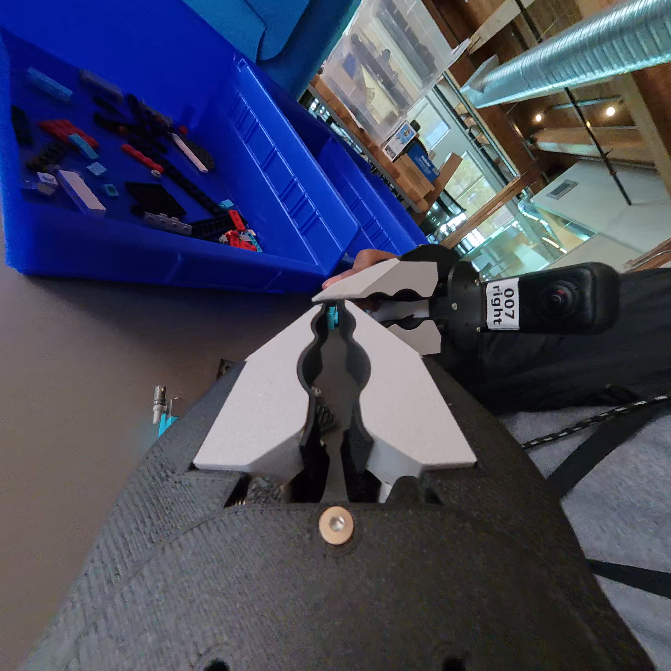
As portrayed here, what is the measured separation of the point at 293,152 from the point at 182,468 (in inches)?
12.17

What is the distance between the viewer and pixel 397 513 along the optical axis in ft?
0.17

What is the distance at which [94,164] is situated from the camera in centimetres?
20.6

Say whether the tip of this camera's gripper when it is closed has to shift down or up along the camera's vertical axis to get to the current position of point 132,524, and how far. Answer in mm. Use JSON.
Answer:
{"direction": "down", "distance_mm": 52}

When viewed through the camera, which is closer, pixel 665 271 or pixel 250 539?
pixel 250 539

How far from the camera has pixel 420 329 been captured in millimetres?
196

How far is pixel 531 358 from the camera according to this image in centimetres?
35.3

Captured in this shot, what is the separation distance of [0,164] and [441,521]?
0.17 meters

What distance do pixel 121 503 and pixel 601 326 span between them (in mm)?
233

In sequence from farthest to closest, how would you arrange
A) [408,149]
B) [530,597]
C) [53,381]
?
[408,149] > [53,381] > [530,597]

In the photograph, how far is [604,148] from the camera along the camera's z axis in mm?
3944

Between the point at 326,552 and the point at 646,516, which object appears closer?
the point at 326,552

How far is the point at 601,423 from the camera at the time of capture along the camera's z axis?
26.1 centimetres

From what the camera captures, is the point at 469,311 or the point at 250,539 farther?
the point at 469,311

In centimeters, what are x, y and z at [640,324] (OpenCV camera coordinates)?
(30.7, -1.1, 28.4)

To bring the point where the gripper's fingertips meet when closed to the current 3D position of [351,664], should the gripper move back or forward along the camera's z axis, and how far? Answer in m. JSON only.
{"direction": "back", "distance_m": 0.115}

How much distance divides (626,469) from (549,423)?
77 millimetres

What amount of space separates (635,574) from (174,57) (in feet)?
1.97

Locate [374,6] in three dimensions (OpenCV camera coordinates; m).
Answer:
(0.160, -1.365, 1.169)

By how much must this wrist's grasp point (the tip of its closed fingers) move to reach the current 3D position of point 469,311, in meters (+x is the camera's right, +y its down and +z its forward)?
(0.107, -0.003, 0.073)

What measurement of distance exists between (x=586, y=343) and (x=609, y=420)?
0.09m

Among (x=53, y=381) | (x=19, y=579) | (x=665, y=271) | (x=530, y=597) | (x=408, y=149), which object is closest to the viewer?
(x=530, y=597)

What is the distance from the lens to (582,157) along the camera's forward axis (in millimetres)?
4891

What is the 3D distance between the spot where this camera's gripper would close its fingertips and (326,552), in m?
0.12

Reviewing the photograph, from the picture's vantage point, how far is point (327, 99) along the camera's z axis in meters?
1.26

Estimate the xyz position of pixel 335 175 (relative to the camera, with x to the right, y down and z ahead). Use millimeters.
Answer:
(0, -287, 506)

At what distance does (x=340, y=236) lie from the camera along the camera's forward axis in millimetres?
263
